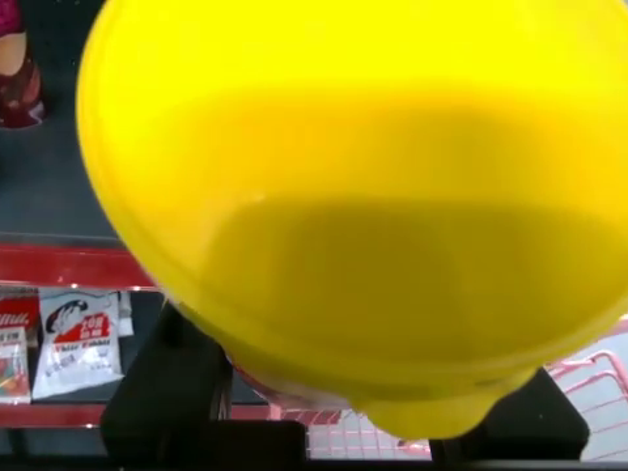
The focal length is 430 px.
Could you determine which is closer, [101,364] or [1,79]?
[1,79]

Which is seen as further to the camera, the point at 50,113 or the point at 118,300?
the point at 118,300

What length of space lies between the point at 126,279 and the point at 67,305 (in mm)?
414

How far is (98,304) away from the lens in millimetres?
715

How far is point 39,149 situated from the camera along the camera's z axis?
0.425m

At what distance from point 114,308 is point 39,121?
1.215 feet

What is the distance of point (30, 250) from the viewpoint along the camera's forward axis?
355 millimetres

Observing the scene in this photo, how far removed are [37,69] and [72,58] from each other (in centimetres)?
11.2

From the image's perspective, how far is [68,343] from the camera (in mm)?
675

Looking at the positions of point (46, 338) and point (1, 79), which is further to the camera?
point (46, 338)

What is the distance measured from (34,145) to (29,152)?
1.1 centimetres

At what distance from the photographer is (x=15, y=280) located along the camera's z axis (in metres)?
0.366

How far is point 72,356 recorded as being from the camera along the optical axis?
0.669 meters

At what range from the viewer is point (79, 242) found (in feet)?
1.187

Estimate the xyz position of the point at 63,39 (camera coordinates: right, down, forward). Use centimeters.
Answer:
(-32.0, -25.1, 52.2)

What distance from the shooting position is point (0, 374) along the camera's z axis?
25.23 inches

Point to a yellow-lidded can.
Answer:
[389, 196]

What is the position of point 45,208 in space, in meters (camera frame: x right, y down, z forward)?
(-0.247, -0.025, 0.375)
